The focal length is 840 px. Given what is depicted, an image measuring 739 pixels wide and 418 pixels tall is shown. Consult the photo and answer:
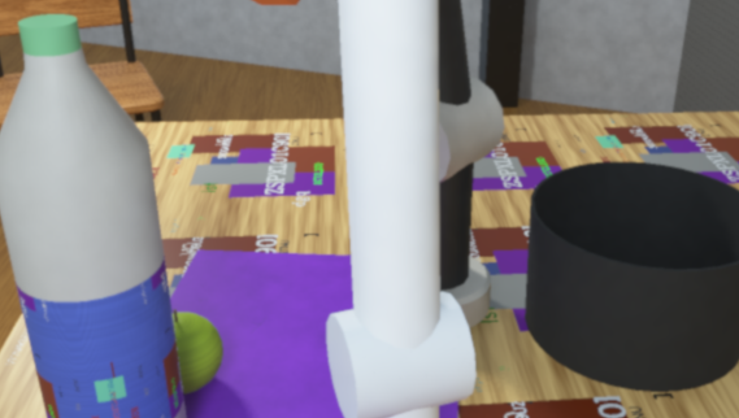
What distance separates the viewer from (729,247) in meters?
0.745

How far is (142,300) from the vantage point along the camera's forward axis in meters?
0.533

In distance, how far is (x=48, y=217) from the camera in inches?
19.12

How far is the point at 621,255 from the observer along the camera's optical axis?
82.4 centimetres

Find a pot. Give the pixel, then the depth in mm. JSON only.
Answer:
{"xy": [661, 229], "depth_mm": 799}

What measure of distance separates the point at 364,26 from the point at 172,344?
280 millimetres

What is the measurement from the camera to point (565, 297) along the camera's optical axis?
0.667 meters

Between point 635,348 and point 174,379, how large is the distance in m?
0.345

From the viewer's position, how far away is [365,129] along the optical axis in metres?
0.420

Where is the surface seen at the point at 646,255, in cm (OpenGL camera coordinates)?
(27.4, -4.6, -81.7)

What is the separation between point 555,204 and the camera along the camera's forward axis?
77.5cm

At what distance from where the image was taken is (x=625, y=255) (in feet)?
2.701

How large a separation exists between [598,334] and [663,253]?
194 mm

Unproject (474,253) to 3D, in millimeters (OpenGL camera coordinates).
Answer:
(109, -46, -862)

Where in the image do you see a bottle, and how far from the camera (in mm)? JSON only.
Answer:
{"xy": [90, 269], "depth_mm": 504}

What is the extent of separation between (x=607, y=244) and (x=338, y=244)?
275mm
